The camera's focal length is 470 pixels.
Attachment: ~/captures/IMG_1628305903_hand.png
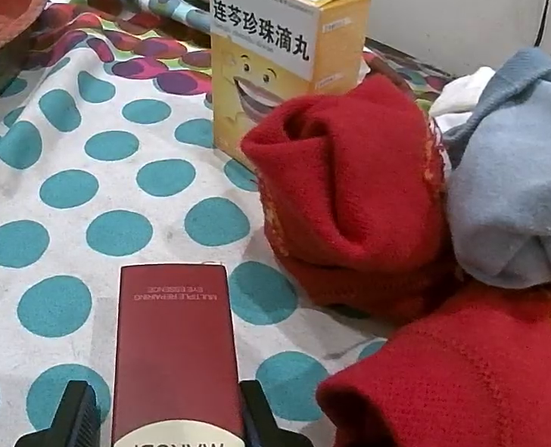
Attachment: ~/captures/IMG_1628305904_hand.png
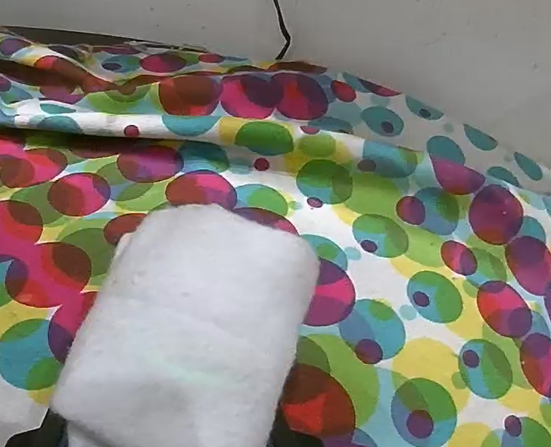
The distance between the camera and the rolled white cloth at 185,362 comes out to 8cm.
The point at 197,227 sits 9cm from the camera.
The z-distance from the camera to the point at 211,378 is 8cm.
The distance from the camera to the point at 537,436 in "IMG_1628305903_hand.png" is 9cm.
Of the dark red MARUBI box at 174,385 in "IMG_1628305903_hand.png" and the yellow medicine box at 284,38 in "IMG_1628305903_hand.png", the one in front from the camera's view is the dark red MARUBI box.
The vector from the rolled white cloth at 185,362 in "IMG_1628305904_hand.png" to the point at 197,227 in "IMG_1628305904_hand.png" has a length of 3cm.
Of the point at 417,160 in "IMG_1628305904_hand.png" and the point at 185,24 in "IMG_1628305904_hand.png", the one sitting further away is the point at 185,24 in "IMG_1628305904_hand.png".
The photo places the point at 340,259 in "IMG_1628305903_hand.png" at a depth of 12cm.
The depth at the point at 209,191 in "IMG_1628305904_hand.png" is 19cm.
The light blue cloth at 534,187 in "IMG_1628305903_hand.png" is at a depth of 10cm.
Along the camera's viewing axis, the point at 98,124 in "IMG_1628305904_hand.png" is 19cm out.
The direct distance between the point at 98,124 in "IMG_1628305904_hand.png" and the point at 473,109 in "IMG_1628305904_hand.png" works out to 22cm.
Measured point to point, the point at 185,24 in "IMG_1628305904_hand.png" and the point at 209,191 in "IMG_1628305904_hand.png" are 16cm apart.
